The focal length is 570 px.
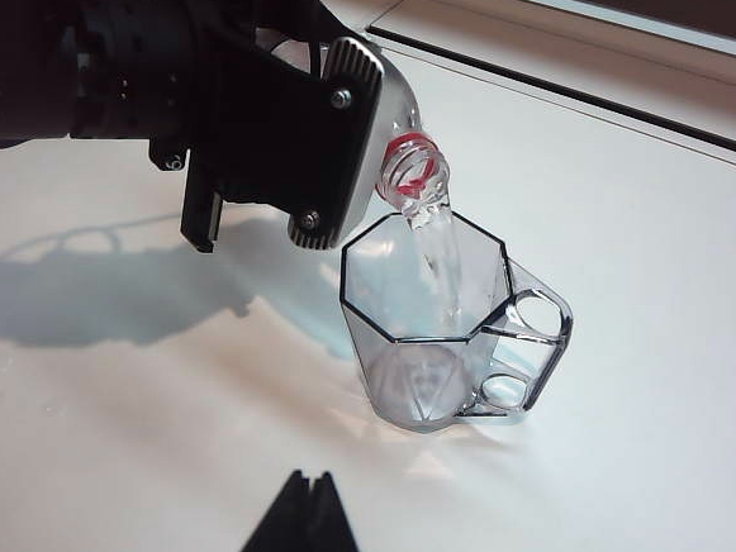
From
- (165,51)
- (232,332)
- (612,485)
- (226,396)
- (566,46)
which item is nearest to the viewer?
(165,51)

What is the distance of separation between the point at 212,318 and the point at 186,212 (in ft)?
0.386

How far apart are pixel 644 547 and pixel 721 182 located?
288 millimetres

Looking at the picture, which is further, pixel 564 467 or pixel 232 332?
pixel 232 332

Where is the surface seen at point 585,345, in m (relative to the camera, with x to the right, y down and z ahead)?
(0.133, 0.042, 0.352)

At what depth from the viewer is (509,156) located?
1.532ft

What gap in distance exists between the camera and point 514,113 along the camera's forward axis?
1.649ft

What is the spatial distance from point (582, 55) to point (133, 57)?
1.543ft

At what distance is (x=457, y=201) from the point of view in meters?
0.436

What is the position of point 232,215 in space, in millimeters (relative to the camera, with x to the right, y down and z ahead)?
(-103, -46, 436)

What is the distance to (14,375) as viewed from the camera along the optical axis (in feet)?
1.168

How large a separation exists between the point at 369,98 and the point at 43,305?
30.1cm

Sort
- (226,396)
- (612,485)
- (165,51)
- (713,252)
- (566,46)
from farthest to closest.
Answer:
(566,46), (713,252), (226,396), (612,485), (165,51)

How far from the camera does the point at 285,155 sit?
0.221 meters

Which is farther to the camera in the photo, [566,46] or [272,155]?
[566,46]

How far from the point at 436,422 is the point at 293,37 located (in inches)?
8.07

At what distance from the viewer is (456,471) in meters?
0.306

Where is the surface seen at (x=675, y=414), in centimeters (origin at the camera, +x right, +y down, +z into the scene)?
(17.0, 7.7, 32.1)

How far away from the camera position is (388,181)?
0.245 meters

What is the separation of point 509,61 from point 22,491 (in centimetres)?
51.6

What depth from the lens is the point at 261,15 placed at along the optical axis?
23.6 centimetres

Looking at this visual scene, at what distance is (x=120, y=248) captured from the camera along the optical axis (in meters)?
0.420
